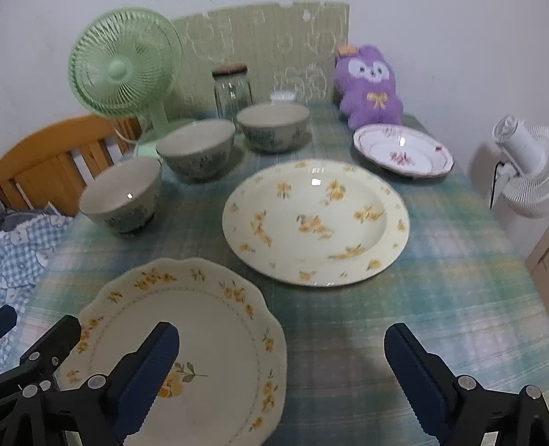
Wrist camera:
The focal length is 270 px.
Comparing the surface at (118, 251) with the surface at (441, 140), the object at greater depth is the surface at (441, 140).
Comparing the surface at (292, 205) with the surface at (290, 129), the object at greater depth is the surface at (290, 129).
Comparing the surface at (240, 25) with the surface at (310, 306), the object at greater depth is the surface at (240, 25).
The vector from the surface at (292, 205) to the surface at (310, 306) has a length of one hundred thirty-nine millimetres.
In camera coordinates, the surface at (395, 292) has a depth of two hundred thirty-nine millimetres.
